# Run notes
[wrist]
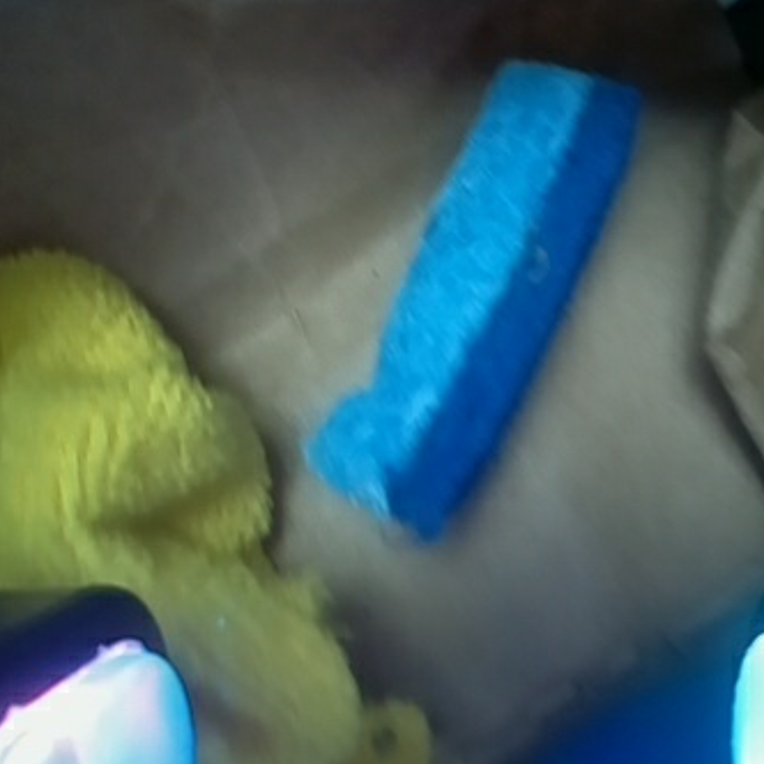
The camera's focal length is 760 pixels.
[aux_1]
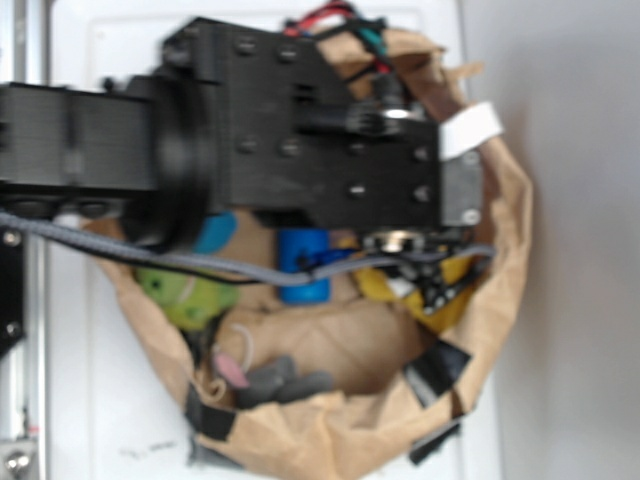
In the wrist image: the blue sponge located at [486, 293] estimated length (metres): 0.065
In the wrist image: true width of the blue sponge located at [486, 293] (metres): 0.021
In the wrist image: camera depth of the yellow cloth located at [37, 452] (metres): 0.079
